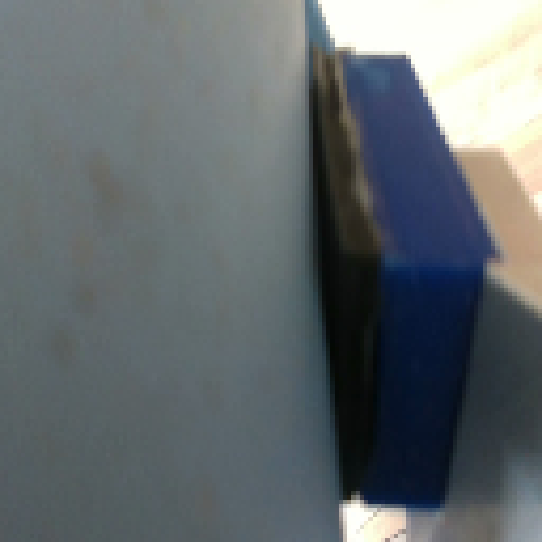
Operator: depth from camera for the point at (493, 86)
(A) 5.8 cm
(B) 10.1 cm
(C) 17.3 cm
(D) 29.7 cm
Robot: D
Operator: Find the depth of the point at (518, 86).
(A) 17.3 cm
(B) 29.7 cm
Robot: B
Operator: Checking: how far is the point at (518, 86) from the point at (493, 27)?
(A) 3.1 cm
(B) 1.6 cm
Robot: A
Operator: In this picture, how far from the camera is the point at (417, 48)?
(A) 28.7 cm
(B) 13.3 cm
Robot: A
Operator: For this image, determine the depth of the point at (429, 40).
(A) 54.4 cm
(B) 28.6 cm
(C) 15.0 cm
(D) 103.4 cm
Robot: B
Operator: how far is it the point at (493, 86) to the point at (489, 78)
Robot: 0.5 cm
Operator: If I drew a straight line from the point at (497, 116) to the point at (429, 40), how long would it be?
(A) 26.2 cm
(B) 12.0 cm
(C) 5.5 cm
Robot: C
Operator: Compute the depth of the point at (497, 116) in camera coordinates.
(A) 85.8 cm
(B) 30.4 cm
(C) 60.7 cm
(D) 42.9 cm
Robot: B
